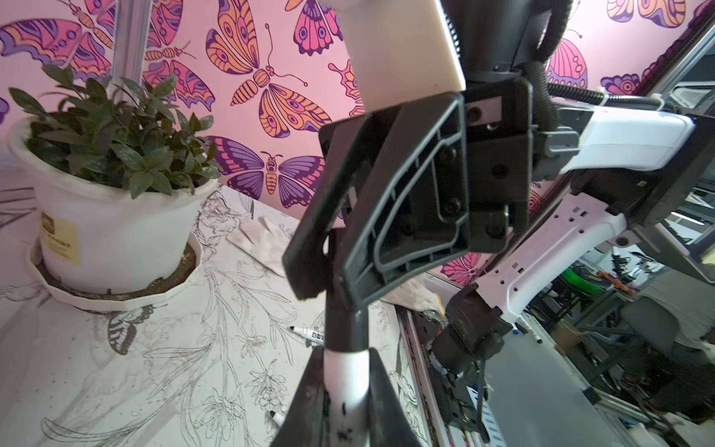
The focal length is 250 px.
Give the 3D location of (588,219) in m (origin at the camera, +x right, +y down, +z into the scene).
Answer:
(0.329, 0.002, 0.336)

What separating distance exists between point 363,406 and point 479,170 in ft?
0.320

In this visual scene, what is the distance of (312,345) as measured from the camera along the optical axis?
0.365 m

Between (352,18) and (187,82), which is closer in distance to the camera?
(352,18)

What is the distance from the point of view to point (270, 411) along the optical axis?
275 millimetres

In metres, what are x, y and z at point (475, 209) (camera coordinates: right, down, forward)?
(0.060, -0.004, 0.114)

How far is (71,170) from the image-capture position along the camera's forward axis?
0.196m

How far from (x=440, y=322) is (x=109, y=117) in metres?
0.614

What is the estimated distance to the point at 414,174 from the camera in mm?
85

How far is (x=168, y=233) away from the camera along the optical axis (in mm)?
285

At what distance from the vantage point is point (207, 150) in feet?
0.940

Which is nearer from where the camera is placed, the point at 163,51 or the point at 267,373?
the point at 267,373

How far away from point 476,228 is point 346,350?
8.1 cm

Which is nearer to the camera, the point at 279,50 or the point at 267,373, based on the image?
the point at 267,373

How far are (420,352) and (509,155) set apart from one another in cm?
43.7

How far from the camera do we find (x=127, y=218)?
0.785 ft

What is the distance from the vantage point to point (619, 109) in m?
0.219

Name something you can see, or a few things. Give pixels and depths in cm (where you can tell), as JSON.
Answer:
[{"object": "slim white marker pen", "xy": [346, 383], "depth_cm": 6.7}, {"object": "short black plastic cap", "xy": [343, 329]}]
